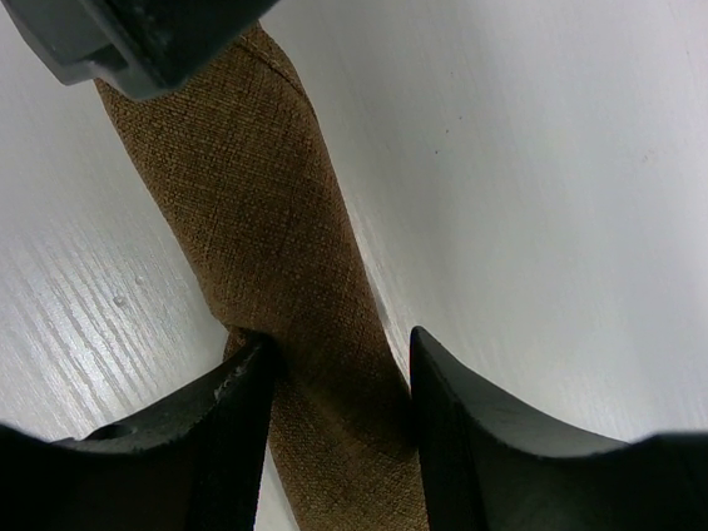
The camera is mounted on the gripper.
The vector from the point at (342,327) to the napkin near (261,194) has a length of 41 mm.
The point at (342,327) has a depth from the camera of 134 mm.
From the camera, the point at (612,130) is more distant than the point at (236,226) by 49 mm.
The depth of the napkin near (261,194) is 124 mm.
